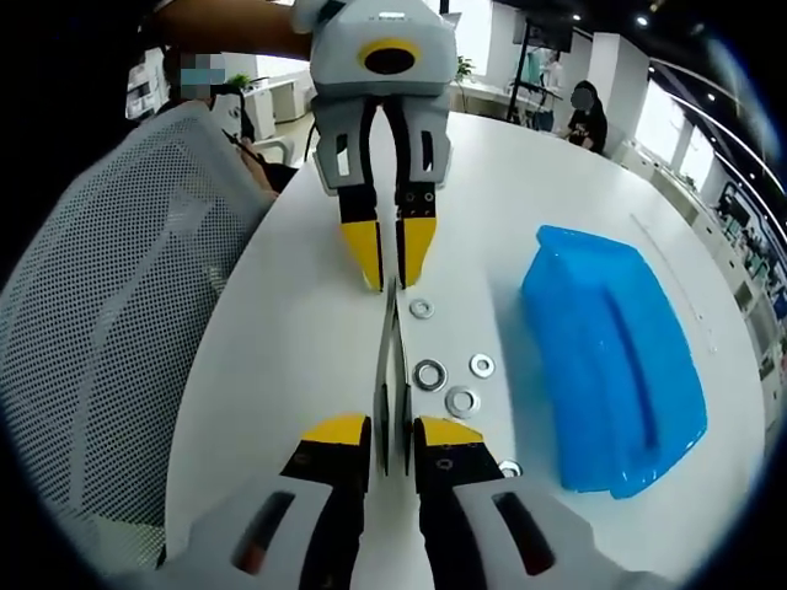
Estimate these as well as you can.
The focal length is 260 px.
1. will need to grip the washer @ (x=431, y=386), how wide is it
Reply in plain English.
Roughly 1.9 centimeters.
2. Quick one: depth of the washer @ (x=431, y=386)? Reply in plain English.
Roughly 13.6 centimeters from the viewpoint.
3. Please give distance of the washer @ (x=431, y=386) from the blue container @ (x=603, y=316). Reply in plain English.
It's about 16.2 centimeters.
